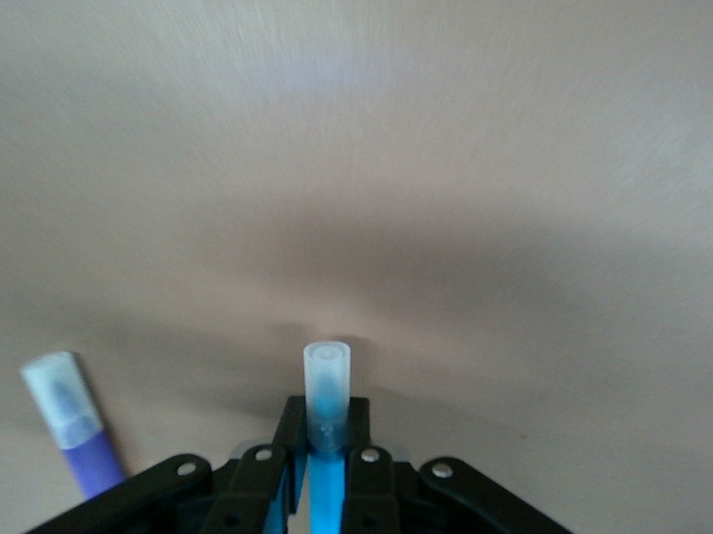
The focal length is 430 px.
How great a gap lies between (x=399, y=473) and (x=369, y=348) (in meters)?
0.06

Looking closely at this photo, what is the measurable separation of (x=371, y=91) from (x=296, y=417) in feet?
0.36

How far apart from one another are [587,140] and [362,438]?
121mm

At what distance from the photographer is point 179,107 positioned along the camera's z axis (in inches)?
5.58

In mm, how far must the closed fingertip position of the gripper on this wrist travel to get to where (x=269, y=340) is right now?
40

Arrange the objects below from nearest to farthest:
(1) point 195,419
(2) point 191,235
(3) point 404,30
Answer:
(3) point 404,30 < (2) point 191,235 < (1) point 195,419

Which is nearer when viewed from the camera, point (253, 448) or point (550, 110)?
point (253, 448)

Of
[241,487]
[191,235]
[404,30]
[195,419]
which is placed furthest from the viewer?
[195,419]

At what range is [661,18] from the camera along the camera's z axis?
0.432ft

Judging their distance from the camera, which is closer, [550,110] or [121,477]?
[550,110]

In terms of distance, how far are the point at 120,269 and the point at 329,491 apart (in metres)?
0.11

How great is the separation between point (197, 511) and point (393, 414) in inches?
3.43

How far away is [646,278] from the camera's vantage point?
0.16 m

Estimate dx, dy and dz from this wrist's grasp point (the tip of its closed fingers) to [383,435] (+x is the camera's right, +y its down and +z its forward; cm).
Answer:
(2.1, 0.9, 1.3)

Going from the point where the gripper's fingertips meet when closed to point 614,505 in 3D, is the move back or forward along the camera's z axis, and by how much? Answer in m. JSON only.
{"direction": "forward", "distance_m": 0.022}

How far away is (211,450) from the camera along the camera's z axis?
0.18 m

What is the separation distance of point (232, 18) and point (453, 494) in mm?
149

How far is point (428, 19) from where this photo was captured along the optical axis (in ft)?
0.44

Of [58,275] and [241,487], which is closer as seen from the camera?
[241,487]

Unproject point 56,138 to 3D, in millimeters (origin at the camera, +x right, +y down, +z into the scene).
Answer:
(-103, -44, 145)

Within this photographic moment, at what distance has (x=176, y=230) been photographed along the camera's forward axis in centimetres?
15.4

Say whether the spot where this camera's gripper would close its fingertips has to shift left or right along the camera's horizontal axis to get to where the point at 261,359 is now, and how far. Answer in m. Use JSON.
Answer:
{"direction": "left", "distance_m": 0.027}

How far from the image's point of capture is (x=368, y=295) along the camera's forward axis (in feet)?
0.52

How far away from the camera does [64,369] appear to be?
0.544 ft

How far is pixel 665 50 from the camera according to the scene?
134mm

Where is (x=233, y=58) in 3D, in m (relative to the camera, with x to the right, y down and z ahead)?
(-0.040, -0.068, 0.137)

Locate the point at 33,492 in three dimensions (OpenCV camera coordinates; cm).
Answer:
(-14.3, 9.9, 18.9)
